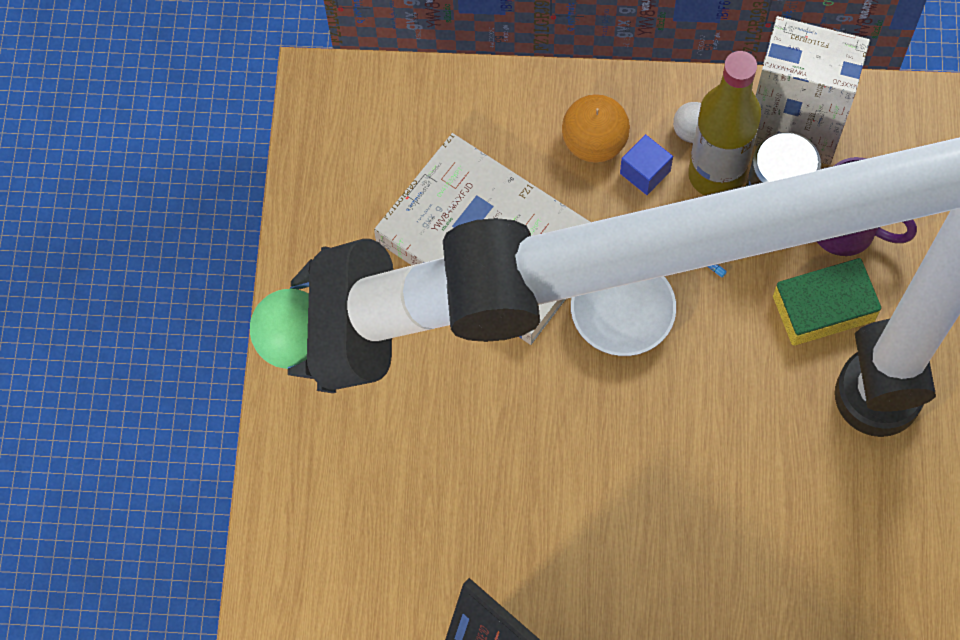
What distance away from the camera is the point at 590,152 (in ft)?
6.298

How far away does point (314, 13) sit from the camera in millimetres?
2897

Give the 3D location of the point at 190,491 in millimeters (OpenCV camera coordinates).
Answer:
(-407, 241, 2623)

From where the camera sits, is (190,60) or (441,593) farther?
(190,60)

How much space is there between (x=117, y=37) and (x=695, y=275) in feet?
4.298

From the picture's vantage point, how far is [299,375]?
150.8cm

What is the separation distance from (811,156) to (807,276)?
4.94 inches

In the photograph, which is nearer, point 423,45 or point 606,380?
point 606,380

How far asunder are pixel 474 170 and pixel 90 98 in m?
1.111

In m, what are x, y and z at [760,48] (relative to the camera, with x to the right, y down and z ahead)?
(0.376, -0.364, 2.499)

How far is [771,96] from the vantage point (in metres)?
1.861

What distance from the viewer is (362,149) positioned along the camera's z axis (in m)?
1.974

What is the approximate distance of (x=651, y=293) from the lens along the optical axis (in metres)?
1.899

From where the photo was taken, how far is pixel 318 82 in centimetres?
200.4

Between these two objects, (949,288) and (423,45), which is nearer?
(949,288)

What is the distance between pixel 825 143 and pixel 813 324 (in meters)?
0.197

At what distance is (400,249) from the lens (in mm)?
1905
